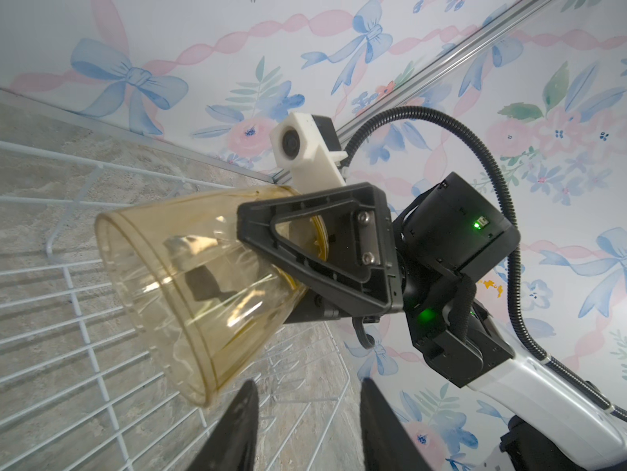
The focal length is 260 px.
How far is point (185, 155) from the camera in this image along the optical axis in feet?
1.634

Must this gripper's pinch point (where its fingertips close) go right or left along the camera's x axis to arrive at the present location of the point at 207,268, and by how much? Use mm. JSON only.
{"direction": "left", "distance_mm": 37}

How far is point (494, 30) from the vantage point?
63.3 cm

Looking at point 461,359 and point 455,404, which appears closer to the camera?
point 461,359

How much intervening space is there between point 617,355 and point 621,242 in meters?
0.226

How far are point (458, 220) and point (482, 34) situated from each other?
69.5 centimetres

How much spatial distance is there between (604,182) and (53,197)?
950 millimetres

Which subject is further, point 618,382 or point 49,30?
point 618,382

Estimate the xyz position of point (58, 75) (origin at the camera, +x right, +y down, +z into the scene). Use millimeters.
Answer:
(-305, -178, 314)

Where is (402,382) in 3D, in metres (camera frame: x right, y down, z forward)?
(0.256, 0.396, 0.755)

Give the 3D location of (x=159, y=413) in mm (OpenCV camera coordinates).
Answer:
(-168, 181, 279)

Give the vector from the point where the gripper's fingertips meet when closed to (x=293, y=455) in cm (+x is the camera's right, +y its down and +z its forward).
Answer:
(-3.0, 27.8, 32.2)

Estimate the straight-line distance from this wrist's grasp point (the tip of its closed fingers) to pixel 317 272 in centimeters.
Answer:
4.5

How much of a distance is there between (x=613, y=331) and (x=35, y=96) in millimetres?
1077

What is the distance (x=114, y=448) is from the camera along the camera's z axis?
0.235 metres

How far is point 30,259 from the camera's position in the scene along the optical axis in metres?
0.241

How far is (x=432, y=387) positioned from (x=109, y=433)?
0.741m

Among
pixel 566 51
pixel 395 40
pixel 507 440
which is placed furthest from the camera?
pixel 566 51

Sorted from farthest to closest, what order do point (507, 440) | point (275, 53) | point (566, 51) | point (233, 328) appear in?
point (566, 51) → point (275, 53) → point (507, 440) → point (233, 328)

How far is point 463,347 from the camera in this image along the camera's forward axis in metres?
0.211

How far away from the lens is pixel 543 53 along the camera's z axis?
24.04 inches

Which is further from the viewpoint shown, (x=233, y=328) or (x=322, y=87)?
(x=322, y=87)

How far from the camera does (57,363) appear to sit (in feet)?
0.742

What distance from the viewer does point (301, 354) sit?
1.801ft

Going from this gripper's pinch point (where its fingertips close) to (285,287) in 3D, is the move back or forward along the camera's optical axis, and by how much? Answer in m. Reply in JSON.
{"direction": "forward", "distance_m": 0.030}

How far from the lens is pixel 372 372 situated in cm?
78.9

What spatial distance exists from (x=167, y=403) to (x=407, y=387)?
0.673 metres
